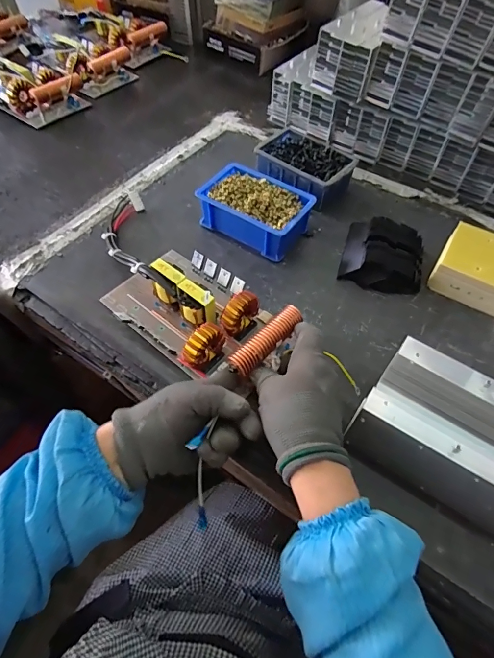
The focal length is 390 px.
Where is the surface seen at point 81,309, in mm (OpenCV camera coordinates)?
(-208, -25, 492)

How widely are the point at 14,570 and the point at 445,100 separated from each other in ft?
2.577

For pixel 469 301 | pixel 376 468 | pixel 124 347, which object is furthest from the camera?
pixel 469 301

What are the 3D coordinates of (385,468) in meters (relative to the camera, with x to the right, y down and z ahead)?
(0.139, 0.140, 0.393)

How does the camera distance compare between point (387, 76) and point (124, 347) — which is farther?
point (387, 76)

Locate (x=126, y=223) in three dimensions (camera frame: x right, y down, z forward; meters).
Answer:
(-0.181, -0.159, 0.588)

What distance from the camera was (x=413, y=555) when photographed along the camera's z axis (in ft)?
0.898

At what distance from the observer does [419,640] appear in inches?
10.09

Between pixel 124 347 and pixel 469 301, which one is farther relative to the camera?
pixel 469 301

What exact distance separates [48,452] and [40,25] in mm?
1239

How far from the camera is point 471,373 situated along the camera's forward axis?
36.4 centimetres

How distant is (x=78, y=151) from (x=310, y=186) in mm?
428

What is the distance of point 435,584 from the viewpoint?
1.102ft

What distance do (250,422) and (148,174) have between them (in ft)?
1.655

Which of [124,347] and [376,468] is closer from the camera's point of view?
[376,468]

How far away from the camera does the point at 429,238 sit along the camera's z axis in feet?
1.961

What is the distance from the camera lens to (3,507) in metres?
0.308

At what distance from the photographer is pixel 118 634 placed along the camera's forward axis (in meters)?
0.295

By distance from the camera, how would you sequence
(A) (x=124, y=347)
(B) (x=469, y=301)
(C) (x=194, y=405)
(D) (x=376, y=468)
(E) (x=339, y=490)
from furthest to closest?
(B) (x=469, y=301) → (A) (x=124, y=347) → (D) (x=376, y=468) → (C) (x=194, y=405) → (E) (x=339, y=490)

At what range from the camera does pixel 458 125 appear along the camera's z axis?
0.610m

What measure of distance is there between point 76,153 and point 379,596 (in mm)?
767

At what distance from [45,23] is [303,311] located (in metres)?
1.157

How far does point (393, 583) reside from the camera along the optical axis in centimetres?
25.9
